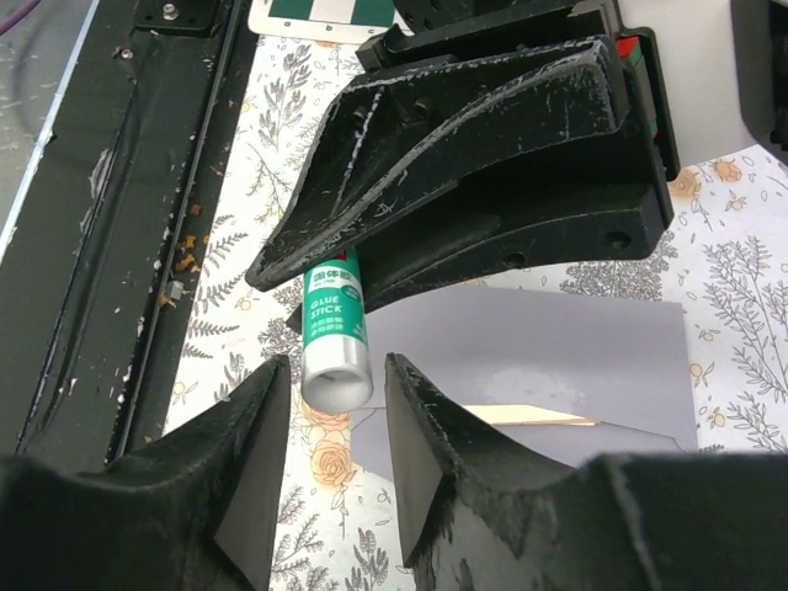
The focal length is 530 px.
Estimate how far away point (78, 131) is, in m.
0.434
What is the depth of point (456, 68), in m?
0.156
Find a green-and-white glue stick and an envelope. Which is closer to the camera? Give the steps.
Green-and-white glue stick: at (335, 357), depth ≈ 14.0 cm
Envelope: at (563, 366), depth ≈ 35.4 cm
Compare the depths: 14.0 < 35.4
Closer to the camera: green-and-white glue stick
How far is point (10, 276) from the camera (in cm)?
39.1
